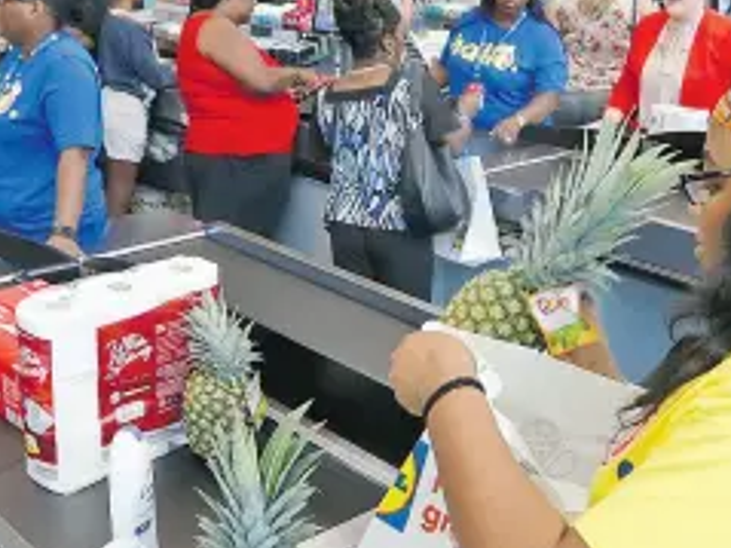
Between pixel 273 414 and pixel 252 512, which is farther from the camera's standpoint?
pixel 273 414

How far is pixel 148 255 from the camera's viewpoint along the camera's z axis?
9.58ft

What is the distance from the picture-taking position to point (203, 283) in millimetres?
2011

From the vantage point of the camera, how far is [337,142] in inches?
148

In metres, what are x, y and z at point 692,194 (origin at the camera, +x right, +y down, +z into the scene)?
(0.36, -0.09, 1.30)

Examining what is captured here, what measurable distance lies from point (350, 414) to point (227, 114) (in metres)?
2.65

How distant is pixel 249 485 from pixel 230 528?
58 millimetres

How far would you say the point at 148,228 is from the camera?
3144 millimetres

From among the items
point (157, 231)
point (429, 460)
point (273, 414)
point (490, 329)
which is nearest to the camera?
point (429, 460)

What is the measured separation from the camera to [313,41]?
7.64 metres

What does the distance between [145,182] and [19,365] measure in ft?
14.2

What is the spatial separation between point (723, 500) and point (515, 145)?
12.6 ft

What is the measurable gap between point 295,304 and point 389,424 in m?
0.50

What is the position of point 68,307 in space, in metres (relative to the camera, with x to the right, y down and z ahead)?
(-0.47, 0.05, 1.82)

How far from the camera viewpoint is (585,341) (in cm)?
162

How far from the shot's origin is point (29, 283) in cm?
273

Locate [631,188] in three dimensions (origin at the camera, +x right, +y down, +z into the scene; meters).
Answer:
(0.38, -0.12, 1.67)

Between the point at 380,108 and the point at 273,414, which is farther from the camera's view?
the point at 380,108

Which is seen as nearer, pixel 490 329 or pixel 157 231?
pixel 490 329

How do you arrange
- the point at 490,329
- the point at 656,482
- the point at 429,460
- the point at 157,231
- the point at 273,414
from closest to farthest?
the point at 656,482 < the point at 429,460 < the point at 490,329 < the point at 273,414 < the point at 157,231

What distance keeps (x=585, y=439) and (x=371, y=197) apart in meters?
2.39

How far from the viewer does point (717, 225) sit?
1.13 metres

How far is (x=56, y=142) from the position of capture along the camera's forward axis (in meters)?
3.21
